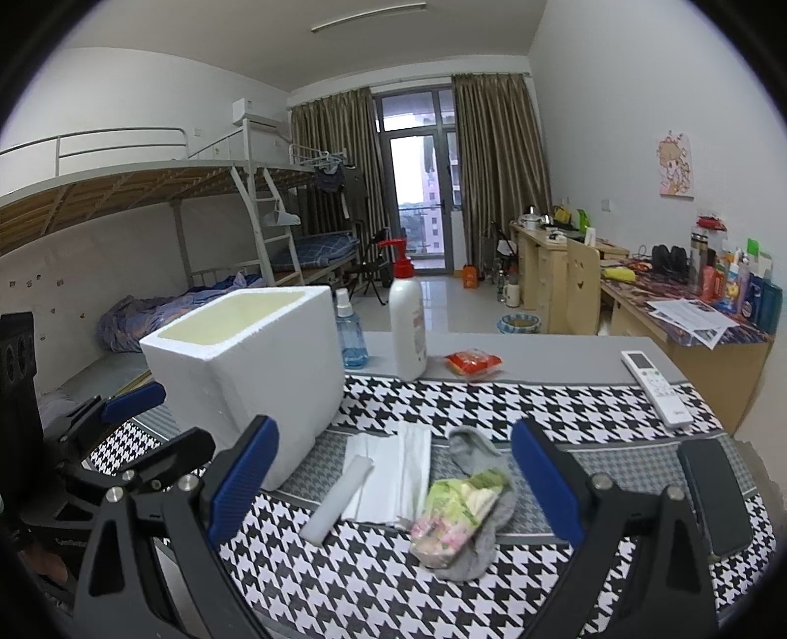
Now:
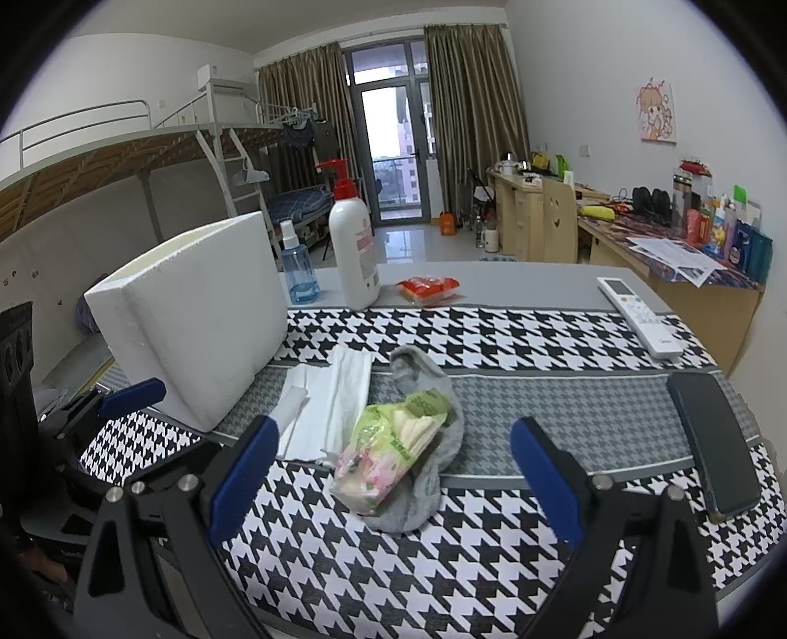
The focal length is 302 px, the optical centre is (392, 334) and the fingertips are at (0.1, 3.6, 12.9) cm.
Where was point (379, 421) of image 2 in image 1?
[450, 493]
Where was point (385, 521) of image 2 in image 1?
[453, 572]
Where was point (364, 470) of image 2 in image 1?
[438, 533]
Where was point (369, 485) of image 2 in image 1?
[444, 545]
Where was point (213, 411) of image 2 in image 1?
[280, 473]
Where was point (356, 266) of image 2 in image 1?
[410, 341]
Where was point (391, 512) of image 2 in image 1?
[458, 565]
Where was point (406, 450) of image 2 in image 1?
[474, 517]
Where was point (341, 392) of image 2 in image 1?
[408, 465]
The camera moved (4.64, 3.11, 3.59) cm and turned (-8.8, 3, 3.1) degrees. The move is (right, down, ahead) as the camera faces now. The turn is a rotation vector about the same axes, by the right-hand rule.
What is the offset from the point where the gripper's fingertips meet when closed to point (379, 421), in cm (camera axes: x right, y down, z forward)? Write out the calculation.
Match in image 1: (450, 493)
Lens distortion: too large to triangulate
Depth ~ 18.7 cm
Right of the camera = (x - centre x) * depth / focal length = (379 - 392) * 18.7 / 302 = -0.8 cm
Down from the camera = (y - centre y) * depth / focal length = (421 - 334) * 18.7 / 302 = 5.4 cm
Offset = (right, down, depth) - fingertips = (-0.8, 5.4, 18.7) - (0.1, 3.6, 12.9) = (-0.9, 1.8, 5.8) cm
Between the fingers? no
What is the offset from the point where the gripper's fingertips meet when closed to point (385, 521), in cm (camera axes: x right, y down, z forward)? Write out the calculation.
Match in image 1: (453, 572)
Lens distortion: too large to triangulate
Depth ~ 14.9 cm
Right of the camera ~ -0.4 cm
Down from the camera ~ 10.8 cm
Offset = (right, down, depth) - fingertips = (-0.4, 10.8, 14.9) - (0.1, 3.6, 12.9) = (-0.5, 7.2, 2.0) cm
Between the fingers? no
